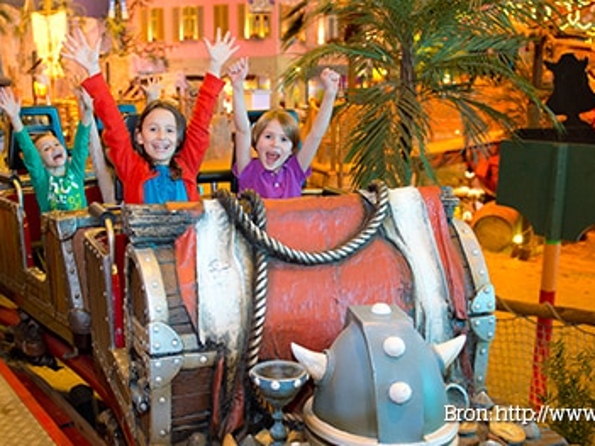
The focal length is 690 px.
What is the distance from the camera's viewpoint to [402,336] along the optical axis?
1706 mm

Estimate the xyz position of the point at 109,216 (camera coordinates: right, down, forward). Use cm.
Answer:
(-77, -3, 280)

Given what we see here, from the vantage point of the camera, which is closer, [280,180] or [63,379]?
[280,180]

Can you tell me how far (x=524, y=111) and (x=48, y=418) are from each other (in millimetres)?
3509

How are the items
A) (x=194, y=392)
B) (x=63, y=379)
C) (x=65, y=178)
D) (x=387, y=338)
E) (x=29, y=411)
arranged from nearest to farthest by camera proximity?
(x=387, y=338) < (x=194, y=392) < (x=29, y=411) < (x=65, y=178) < (x=63, y=379)

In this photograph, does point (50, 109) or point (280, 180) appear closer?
point (280, 180)

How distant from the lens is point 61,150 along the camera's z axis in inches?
157

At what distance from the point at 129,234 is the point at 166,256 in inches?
5.2

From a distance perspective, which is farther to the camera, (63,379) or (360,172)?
(63,379)

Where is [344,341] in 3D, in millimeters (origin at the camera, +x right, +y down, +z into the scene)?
(115, 292, 1733)

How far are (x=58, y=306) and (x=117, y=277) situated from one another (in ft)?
3.94

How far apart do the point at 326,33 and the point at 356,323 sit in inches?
1094

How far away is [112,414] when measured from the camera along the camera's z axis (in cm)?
301

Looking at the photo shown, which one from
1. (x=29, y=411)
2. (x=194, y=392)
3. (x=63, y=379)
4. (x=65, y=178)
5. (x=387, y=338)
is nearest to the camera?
(x=387, y=338)

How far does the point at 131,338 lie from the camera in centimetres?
223

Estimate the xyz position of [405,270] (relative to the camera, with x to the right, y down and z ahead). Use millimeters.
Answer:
(347, 154, 2301)

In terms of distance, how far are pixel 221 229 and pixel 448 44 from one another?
2.59m

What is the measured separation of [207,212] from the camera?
214 centimetres

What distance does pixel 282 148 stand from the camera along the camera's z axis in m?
3.31

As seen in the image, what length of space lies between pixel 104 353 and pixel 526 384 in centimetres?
319

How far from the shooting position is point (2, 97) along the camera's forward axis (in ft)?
12.2

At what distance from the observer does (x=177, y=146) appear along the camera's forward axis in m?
3.28

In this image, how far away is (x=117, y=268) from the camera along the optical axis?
2.62m
